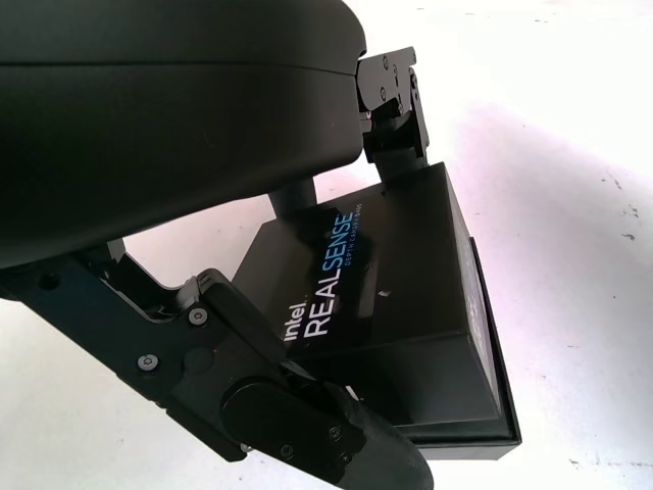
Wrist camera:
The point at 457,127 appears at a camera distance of 0.27m.
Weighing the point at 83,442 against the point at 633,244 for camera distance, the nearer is the point at 83,442.
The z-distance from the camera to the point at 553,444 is 0.17m.
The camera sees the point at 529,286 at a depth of 0.21m.
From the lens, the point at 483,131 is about 0.27m away.
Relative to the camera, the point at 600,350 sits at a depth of 0.19m.
